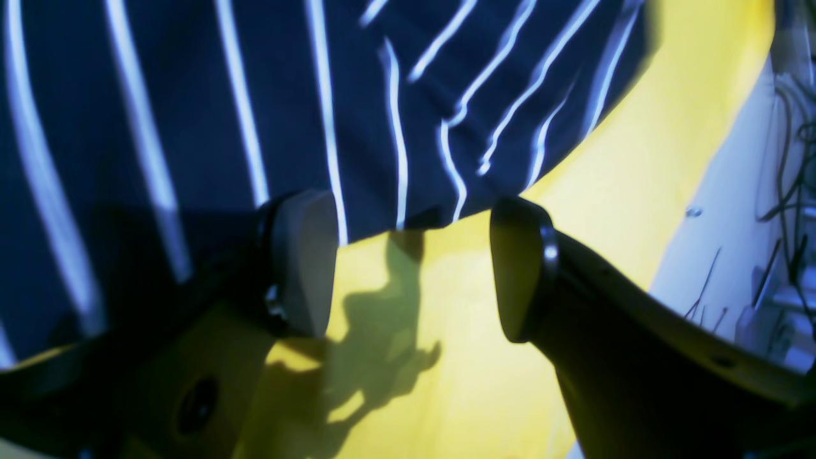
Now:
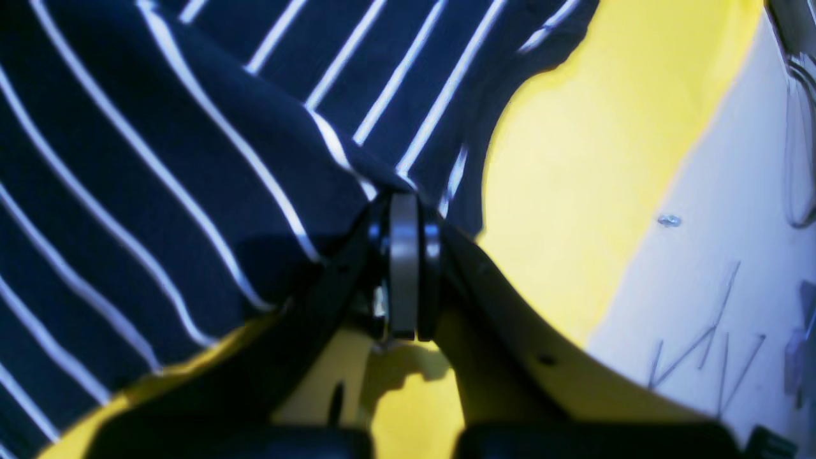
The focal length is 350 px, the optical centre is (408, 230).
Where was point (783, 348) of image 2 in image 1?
[736, 321]
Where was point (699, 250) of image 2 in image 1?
[705, 238]
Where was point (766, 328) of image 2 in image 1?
[729, 303]
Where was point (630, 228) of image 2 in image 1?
[673, 217]
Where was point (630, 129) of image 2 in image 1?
[687, 129]
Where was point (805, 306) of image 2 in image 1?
[752, 286]
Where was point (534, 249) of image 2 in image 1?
[616, 234]
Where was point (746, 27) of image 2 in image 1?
[763, 45]
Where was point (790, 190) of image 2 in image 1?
[761, 188]
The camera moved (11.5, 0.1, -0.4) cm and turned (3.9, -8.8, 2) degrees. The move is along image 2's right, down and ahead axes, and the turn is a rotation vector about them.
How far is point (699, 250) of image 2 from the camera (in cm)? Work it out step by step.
In image 1: (705, 238)
Lens distortion: small
With the camera's turn undone = (705, 238) rotated by (-3.9, 8.8, -2) degrees = (814, 252)
Shift in x = 814 - 699 = 115 px
Pixels from centre = 814 - 408 = 406 px
Depth = (focal length * move right - pixels from centre * move ahead) / shift = (350 * 11.5 - 406 * (-0.4)) / 115 = (4025 - (-162.4)) / 115 = 4187.4 / 115 = 36.4 cm
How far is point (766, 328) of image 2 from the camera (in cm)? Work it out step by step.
In image 1: (729, 303)
Lens distortion: small
With the camera's turn undone = (729, 303) rotated by (-3.9, 8.8, -2) degrees = (856, 329)
Shift in x = 856 - 766 = 90 px
Pixels from centre = 856 - 408 = 448 px
Depth = (focal length * move right - pixels from centre * move ahead) / shift = (350 * 11.5 - 448 * (-0.4)) / 90 = (4025 - (-179.2)) / 90 = 4204.2 / 90 = 46.7 cm
